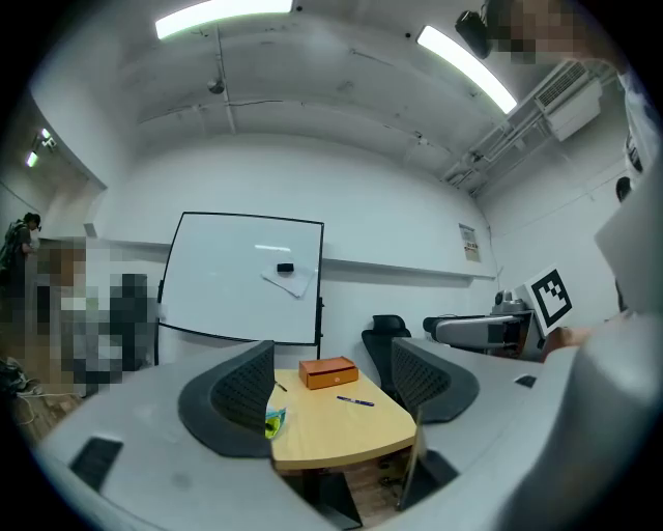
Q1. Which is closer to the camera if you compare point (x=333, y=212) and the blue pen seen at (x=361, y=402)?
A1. The blue pen seen at (x=361, y=402) is closer to the camera.

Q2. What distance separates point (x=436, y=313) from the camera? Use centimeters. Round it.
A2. I'd estimate 152 centimeters.

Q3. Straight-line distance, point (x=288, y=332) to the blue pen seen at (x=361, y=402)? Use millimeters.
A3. 634 millimeters or so.

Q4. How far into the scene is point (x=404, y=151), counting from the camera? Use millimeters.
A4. Looks like 1754 millimeters.

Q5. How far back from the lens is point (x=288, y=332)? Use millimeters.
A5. 933 millimeters.

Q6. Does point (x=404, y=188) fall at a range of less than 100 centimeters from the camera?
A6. No

